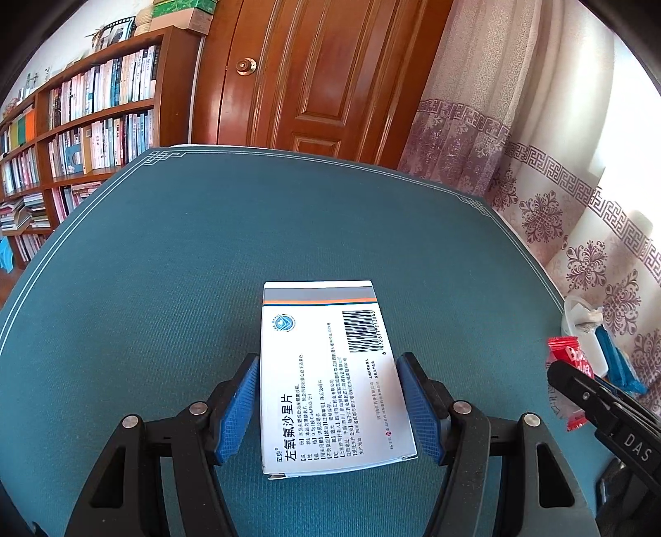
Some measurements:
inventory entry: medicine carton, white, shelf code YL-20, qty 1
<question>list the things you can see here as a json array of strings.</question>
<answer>["white box with chinese text", "black gripper fingers with blue pads", "dark teal table surface", "red and white wrapper", "blue and white crumpled packaging", "black arm part on the right", "bookshelf", "books", "wooden door", "door knob", "patterned curtains"]</answer>
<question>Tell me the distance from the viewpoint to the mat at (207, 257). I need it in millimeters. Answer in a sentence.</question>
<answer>The mat at (207, 257) appears at a camera distance of 203 mm.</answer>
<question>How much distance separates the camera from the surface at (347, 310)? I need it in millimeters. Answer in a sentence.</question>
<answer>From the look of it, the surface at (347, 310) is 132 mm from the camera.</answer>
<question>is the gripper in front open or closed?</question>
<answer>it's open, with its fingers spread on either side of the box.</answer>
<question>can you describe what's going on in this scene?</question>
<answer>a black gripper with blue pads is positioned around a white box with chinese text, which lies on a dark teal surface. some wrappers and another black gripper-like part are off to the right. behind the table there's a bookshelf full of books, a brown wooden door and patterned curtains.</answer>
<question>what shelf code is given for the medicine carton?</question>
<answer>the shelf code is YL-20.</answer>
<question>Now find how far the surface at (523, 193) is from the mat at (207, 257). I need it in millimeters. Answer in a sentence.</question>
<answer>The direct distance between the mat at (207, 257) and the surface at (523, 193) works out to 631 mm.</answer>
